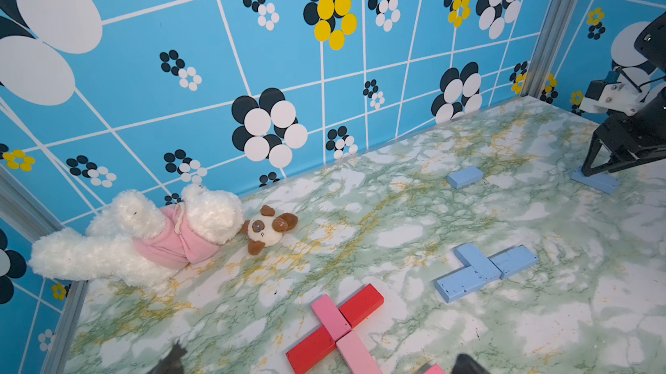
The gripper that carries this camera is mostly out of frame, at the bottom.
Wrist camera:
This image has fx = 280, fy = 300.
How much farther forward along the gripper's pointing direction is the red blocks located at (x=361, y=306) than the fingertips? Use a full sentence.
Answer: Ignoring sideways offset, the red blocks located at (x=361, y=306) is ahead of the fingertips along the gripper's axis by 23.4 centimetres.
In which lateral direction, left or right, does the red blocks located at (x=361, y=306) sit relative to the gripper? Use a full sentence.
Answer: In this image, the red blocks located at (x=361, y=306) sits on the gripper's right.
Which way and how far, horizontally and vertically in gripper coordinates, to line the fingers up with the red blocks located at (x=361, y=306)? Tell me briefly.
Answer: You'd move 7.2 centimetres to the right and 20.3 centimetres down.
